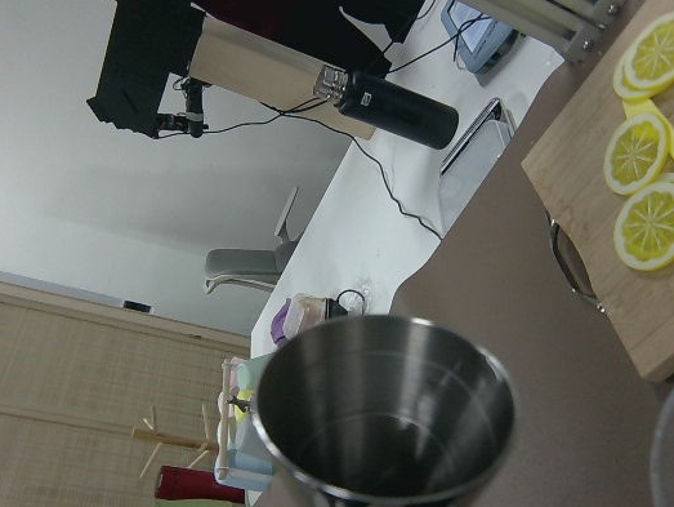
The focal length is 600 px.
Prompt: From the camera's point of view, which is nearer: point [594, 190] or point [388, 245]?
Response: point [594, 190]

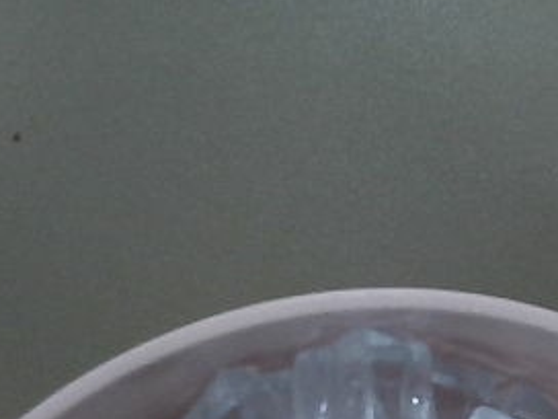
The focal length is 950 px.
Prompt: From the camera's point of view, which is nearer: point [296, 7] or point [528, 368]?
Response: point [528, 368]

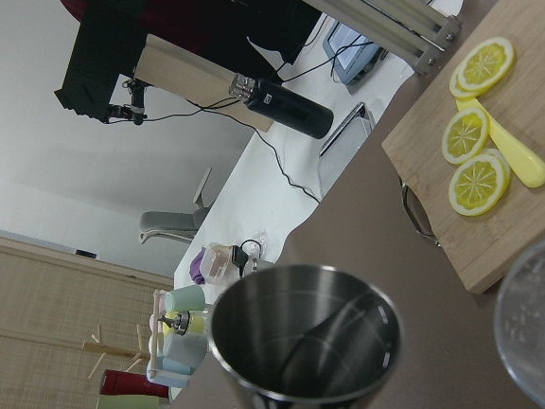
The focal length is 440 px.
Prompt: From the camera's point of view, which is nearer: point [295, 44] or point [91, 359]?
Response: point [295, 44]

